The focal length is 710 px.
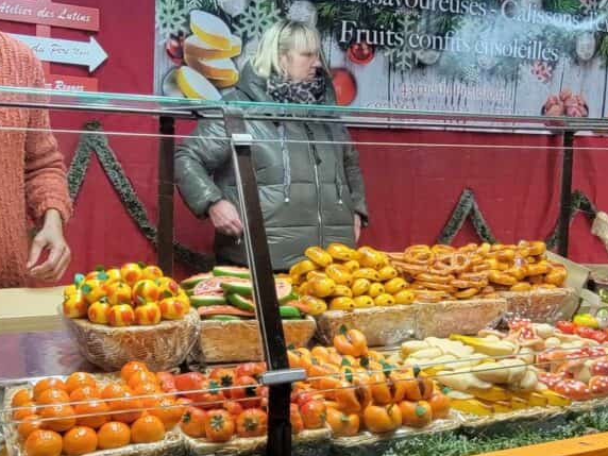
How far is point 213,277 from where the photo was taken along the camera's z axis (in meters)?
1.94

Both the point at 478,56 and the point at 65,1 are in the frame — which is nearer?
the point at 65,1

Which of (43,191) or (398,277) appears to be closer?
(43,191)

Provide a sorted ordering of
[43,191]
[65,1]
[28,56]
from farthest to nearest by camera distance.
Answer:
[65,1], [28,56], [43,191]

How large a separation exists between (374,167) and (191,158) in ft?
2.08

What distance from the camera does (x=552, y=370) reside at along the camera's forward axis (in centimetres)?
195

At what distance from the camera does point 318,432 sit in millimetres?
1506

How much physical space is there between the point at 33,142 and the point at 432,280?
1.29 meters

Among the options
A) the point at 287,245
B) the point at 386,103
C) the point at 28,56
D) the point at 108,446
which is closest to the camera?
the point at 108,446

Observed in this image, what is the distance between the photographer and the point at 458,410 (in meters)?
1.75

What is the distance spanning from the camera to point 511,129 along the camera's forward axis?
242 centimetres

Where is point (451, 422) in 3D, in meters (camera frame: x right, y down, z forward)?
(0.35, 0.47, 1.68)

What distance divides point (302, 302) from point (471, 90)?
11.2ft

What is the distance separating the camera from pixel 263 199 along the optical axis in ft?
6.27

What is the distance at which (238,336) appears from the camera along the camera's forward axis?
180 centimetres

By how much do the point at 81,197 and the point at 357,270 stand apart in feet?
2.87

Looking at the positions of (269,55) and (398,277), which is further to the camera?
(269,55)

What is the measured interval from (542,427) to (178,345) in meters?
0.93

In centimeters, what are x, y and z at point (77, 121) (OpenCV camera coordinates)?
(-53, -25, 166)

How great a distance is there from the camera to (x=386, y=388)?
5.37 ft

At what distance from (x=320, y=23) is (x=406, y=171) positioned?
2527 mm

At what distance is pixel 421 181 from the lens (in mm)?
2262

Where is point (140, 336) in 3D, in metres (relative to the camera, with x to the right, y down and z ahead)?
(-0.39, 0.26, 1.66)
